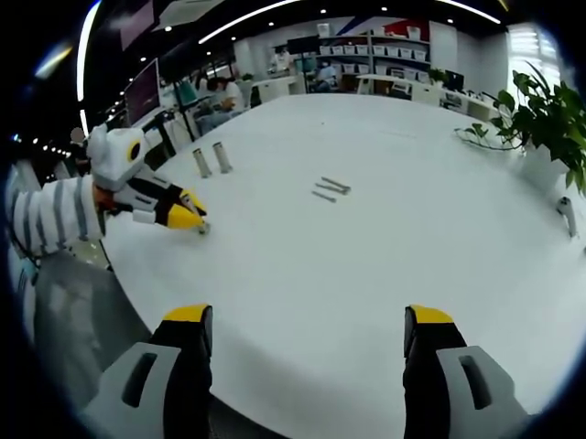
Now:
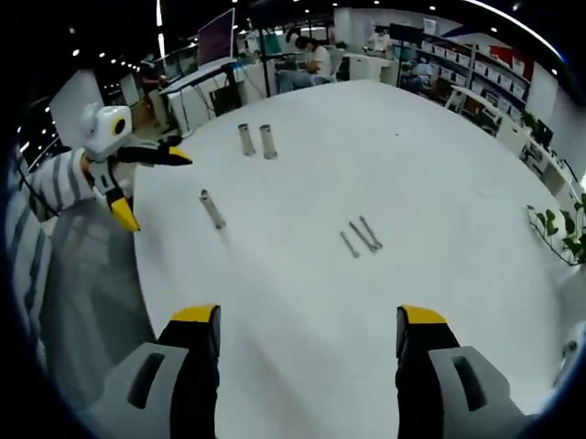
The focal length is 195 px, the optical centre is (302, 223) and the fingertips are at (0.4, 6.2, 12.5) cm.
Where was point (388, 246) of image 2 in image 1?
[354, 187]
